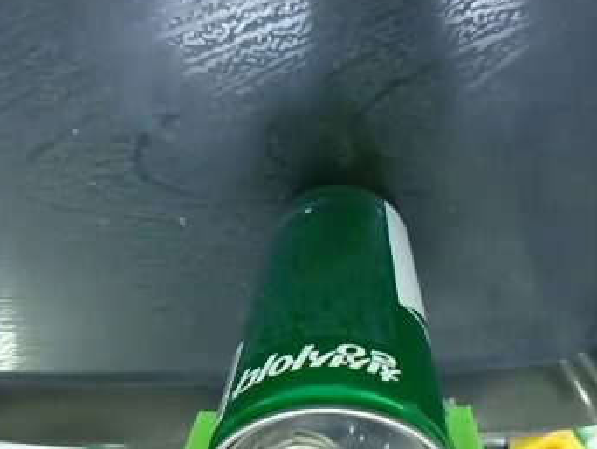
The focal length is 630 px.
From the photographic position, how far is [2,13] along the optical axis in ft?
0.83

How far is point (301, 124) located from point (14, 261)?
167 millimetres

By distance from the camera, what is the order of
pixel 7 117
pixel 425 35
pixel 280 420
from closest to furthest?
pixel 280 420 → pixel 425 35 → pixel 7 117

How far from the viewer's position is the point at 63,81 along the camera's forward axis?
26.6cm

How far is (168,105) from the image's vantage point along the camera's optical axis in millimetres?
269

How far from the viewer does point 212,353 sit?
329 mm

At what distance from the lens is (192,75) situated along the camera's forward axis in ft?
0.86

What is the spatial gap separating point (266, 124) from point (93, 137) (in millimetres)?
80

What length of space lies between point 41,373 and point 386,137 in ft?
0.78

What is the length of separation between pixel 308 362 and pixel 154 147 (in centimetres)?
18.3

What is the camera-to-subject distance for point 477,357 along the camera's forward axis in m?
0.32

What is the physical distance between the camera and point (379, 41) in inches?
9.86

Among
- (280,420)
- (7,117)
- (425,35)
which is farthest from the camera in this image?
(7,117)

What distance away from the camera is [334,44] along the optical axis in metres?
0.25

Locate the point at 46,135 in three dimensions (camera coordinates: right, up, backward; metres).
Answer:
(-0.117, 0.041, -0.278)

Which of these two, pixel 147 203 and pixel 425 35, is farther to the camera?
pixel 147 203

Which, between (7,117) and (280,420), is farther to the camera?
(7,117)

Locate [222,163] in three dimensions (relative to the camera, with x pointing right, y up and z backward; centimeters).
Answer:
(-3.4, 2.7, -28.0)

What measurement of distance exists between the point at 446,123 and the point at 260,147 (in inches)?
3.17

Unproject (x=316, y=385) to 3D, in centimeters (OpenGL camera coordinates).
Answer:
(0.3, -2.8, -10.9)

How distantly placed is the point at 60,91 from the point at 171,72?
5.4 cm

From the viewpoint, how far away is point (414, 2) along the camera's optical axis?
0.792ft

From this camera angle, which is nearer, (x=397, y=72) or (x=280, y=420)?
(x=280, y=420)
